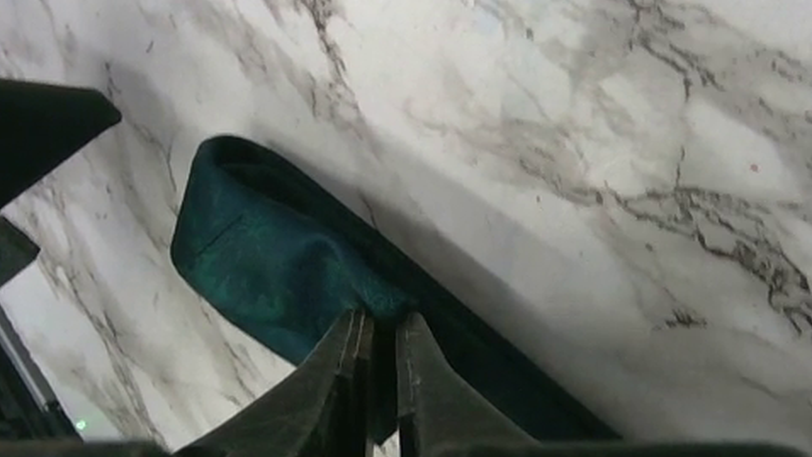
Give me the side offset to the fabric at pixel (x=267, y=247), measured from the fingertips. 32 millimetres left
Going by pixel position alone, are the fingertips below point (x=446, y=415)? no
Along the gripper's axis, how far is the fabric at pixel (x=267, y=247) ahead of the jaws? 30 millimetres
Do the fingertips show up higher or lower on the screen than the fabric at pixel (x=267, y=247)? lower
